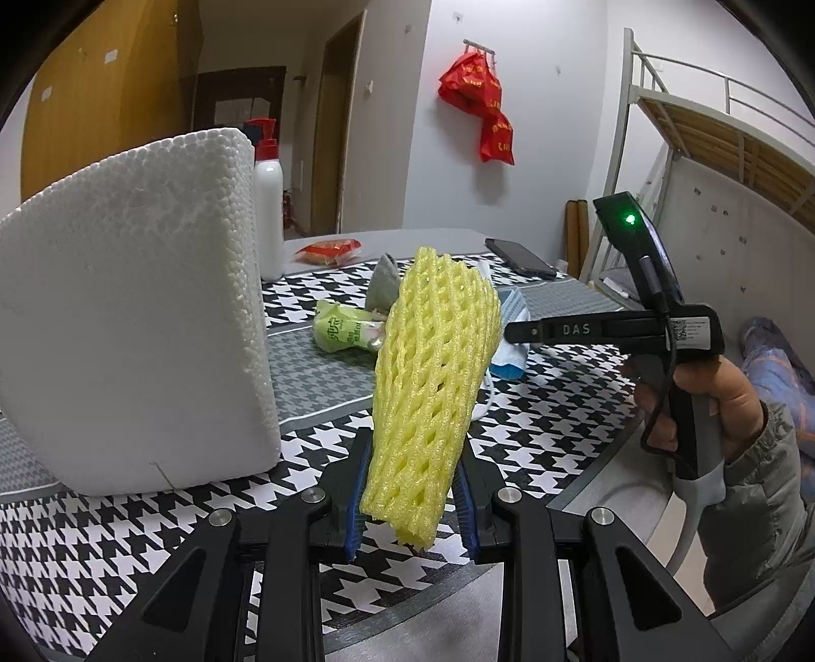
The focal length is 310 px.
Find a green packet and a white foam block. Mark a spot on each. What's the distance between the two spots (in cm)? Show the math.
Green packet: at (341, 327), depth ≈ 23.1 cm
White foam block: at (157, 405), depth ≈ 9.8 cm
Difference across the image ≈ 6.8 cm
Depth difference = 23.1 − 9.8 = 13.3 cm
Straight-line distance = √(difference across the image² + depth difference²) = √(6.8² + 13.3²) = 14.9 cm
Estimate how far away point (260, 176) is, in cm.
27.4
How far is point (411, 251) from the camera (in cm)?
47.5
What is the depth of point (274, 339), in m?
0.254
